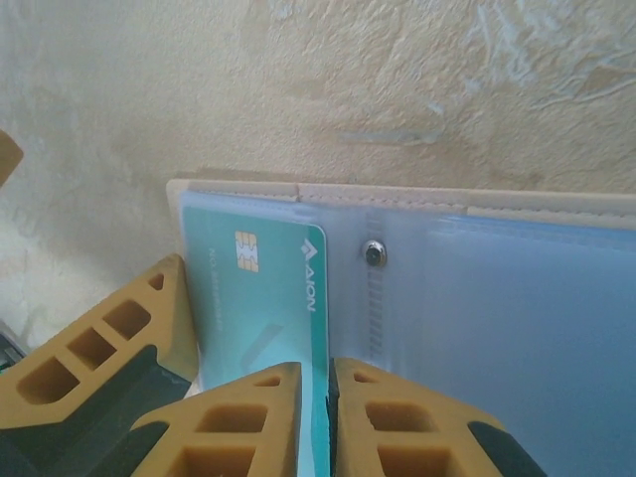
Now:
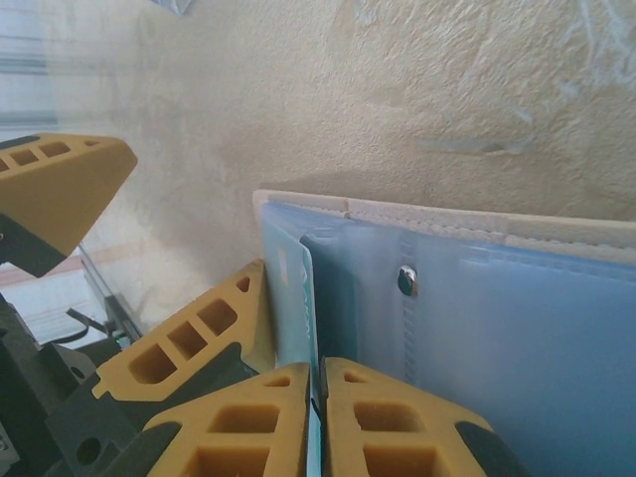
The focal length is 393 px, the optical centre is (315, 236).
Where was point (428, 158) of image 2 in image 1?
[350, 149]
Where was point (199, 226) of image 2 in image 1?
[100, 231]
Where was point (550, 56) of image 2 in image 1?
[455, 54]
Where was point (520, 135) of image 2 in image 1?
[433, 126]
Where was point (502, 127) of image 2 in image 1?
[417, 119]
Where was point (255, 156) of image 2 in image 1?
[166, 153]
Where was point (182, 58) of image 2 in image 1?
[68, 44]
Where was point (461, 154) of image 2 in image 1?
[381, 145]
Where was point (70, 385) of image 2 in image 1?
out of view
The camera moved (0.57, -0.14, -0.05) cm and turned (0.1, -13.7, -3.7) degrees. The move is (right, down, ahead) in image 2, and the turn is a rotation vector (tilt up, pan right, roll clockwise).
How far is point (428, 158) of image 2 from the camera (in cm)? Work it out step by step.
In image 1: (350, 149)
Lens distortion: small
Without the rotation = (350, 149) rotated by (-0.1, 13.7, 3.7) degrees = (455, 151)
Shift in x = 455 − 428 = 27 px
Pixels from centre = 455 − 315 = 140 px
Depth = (focal length × move right − pixels from centre × move ahead) / shift = (393 × 0.57 − 140 × (-0.05)) / 27 = (224.01 − (-7)) / 27 = 231.01 / 27 = 8.6 cm
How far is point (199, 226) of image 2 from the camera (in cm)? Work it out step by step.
In image 1: (100, 231)
Lens distortion: small
Without the rotation = (100, 231) rotated by (-0.1, 13.7, 3.7) degrees = (210, 222)
Shift in x = 210 − 199 = 11 px
Pixels from centre = 210 − 315 = -105 px
Depth = (focal length × move right − pixels from centre × move ahead) / shift = (393 × 0.57 − (-105) × (-0.05)) / 11 = (224.01 − 5.25) / 11 = 218.76 / 11 = 19.9 cm
